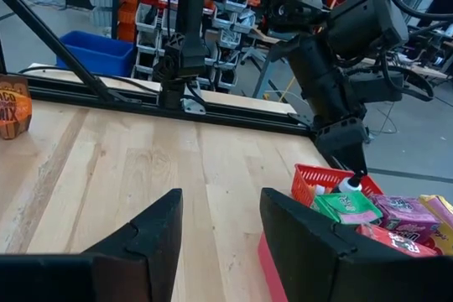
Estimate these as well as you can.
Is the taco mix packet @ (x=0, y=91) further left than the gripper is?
Yep
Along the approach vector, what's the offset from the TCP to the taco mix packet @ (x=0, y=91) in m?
Approximately 0.318 m
